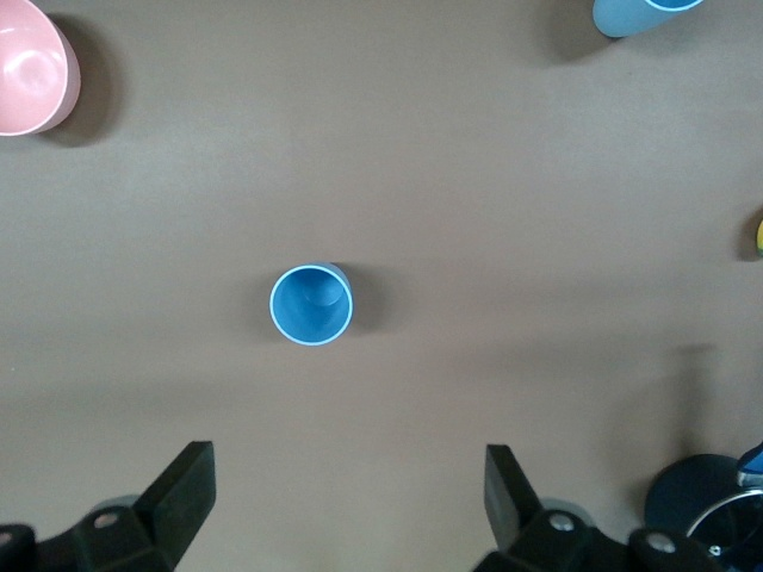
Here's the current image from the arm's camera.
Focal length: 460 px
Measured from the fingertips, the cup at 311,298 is 39 cm away.
